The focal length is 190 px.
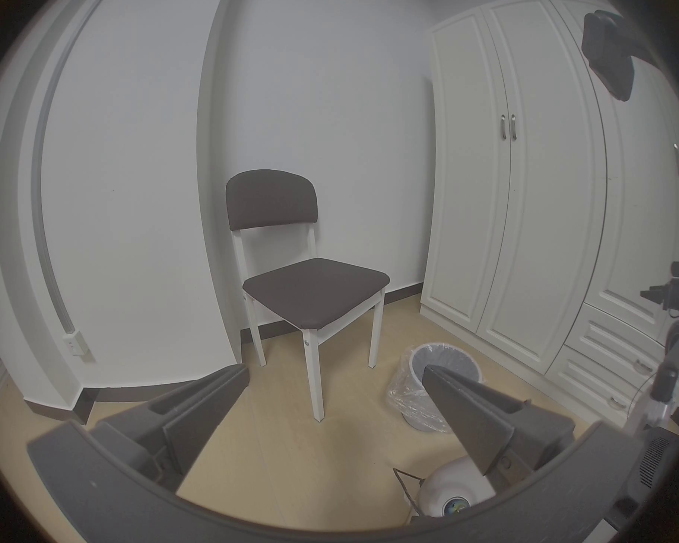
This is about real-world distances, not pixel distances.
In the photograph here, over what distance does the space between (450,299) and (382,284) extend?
1.998 feet

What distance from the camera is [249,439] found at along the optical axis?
46.5cm

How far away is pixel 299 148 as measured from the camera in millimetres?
758

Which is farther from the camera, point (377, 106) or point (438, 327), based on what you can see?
point (438, 327)

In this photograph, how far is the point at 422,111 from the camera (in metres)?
0.97

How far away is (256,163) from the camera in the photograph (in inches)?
27.55

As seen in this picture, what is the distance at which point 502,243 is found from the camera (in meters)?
0.68

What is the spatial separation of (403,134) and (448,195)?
464mm

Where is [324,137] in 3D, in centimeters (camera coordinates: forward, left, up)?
(78.7, 6.8, 62.3)

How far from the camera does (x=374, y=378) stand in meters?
0.74

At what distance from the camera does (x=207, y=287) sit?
1.685 feet

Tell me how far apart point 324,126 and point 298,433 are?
1242 mm

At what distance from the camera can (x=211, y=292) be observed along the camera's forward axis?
52.4 cm

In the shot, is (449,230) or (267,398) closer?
(267,398)

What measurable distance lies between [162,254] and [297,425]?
2.266 feet

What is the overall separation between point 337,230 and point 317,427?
33.99 inches

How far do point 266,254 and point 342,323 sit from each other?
52.7 cm

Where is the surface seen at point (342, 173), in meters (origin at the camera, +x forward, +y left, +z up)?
(0.891, -0.014, 0.484)

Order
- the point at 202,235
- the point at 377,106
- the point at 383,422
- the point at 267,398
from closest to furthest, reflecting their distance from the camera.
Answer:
1. the point at 202,235
2. the point at 383,422
3. the point at 267,398
4. the point at 377,106

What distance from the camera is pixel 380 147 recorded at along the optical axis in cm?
93.4

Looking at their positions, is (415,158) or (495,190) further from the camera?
(415,158)

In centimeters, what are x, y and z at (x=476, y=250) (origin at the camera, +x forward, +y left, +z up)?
(79.6, -64.9, 10.2)

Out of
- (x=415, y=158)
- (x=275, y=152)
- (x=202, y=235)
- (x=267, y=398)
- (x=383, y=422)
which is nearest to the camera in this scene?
(x=202, y=235)
